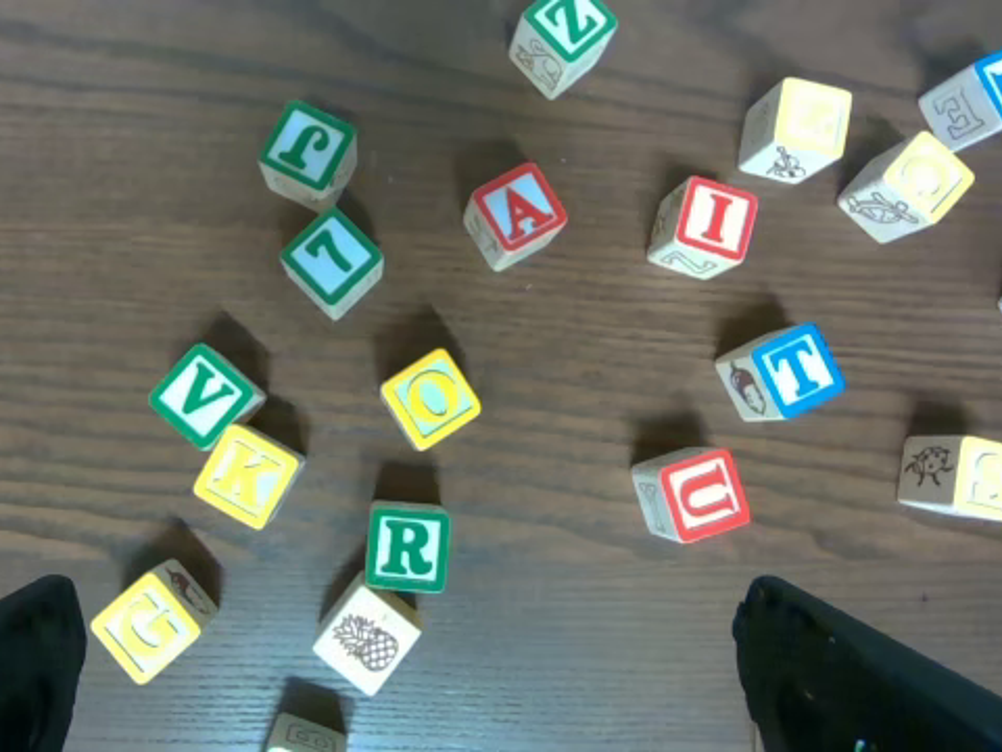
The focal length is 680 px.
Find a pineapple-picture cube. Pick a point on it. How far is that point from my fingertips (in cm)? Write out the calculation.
Where the fingertips would meet: pixel (396, 617), depth: about 9.5 cm
Pineapple-picture cube: pixel (368, 636), depth: about 24.9 cm
Ahead = object depth - fingertip depth = 24.9 - 9.5 = 15.4 cm
Right of the fingertips: about -1.2 cm
Down from the fingertips: about 6.2 cm
Total distance = sqrt(ahead^2 + right^2 + down^2) = sqrt(15.4^2 + (-1.2)^2 + 6.2^2) = 16.6 cm
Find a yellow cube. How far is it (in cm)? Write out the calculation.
Position in the image: (428, 395)
Edges: (409, 366), (452, 433)
Size in the image = sqrt((452 - 409)^2 + (433 - 366)^2) = 80 px
Actual size: about 3.0 cm
Distance from the camera = focal length * actual size / size in the image = 680 * 3.0 / 80 = 25.5 cm
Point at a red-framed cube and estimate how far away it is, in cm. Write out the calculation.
Position in the image: (516, 218)
Edges: (475, 239), (554, 192)
Size in the image = sqrt((554 - 475)^2 + (239 - 192)^2) = 92 px
Actual size: about 3.6 cm
Distance from the camera = focal length * actual size / size in the image = 680 * 3.6 / 92 = 26.6 cm
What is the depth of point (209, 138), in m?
0.29
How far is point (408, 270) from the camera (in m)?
0.29
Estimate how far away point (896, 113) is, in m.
0.31
